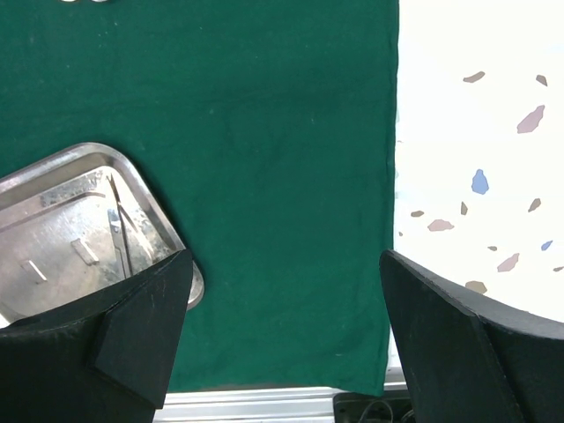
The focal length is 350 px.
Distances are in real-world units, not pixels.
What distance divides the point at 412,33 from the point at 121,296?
23.3cm

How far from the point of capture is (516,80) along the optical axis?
23.5 cm

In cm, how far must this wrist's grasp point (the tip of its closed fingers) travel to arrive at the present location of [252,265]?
16.0

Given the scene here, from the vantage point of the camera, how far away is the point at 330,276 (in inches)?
12.03

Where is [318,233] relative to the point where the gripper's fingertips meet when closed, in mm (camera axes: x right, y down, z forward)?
(26, -4, 140)

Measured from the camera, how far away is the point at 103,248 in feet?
0.994

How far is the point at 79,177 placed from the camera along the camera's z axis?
27.4 cm

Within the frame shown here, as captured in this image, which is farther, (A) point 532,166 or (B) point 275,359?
(B) point 275,359

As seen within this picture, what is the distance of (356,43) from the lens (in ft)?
0.752

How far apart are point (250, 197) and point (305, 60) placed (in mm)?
109

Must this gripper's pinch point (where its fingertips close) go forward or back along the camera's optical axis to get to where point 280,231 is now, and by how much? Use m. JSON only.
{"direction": "forward", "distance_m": 0.140}

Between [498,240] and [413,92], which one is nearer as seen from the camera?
[413,92]

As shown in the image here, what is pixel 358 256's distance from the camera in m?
0.297

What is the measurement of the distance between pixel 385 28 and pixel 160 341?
225mm

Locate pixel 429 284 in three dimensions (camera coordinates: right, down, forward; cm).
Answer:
(4.1, 2.0, 10.1)

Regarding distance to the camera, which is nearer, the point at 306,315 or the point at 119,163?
the point at 119,163

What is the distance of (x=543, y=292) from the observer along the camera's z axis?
0.306m

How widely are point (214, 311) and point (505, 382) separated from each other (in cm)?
29.2

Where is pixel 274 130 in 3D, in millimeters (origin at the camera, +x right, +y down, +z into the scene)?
(-11, -63, 255)

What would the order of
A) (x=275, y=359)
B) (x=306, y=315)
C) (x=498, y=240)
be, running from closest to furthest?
(x=498, y=240), (x=306, y=315), (x=275, y=359)

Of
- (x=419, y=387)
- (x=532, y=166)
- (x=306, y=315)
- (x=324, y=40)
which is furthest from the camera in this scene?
(x=306, y=315)

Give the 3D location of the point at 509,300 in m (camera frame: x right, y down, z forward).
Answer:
(0.200, 0.076, 0.311)

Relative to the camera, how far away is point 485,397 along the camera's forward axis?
0.233ft

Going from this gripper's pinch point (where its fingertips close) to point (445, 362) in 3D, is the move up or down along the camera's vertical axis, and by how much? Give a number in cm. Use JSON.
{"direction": "down", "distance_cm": 2.0}

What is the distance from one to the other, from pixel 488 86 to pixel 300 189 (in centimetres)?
15.1

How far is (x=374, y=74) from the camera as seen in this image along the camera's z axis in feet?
0.777

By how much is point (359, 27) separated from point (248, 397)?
14.56 inches
